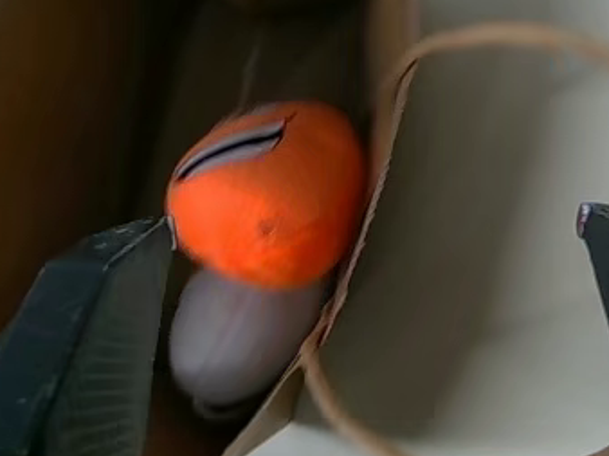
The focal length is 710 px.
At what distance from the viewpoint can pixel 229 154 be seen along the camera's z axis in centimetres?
20.5

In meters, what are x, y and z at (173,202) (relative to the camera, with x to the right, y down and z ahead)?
(-0.040, -0.008, 0.218)

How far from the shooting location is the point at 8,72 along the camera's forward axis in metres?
0.251

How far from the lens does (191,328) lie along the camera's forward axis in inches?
9.40

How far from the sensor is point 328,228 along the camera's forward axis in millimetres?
200

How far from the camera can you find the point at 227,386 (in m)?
0.233

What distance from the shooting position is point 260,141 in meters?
0.204

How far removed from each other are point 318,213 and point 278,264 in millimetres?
18

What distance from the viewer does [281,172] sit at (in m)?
0.199

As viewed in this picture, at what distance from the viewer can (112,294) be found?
0.075 m

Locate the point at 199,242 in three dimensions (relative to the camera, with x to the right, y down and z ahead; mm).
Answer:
(-31, 4, 209)

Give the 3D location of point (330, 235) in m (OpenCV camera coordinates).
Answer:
(0.007, 0.002, 0.200)

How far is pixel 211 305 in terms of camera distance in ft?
0.765
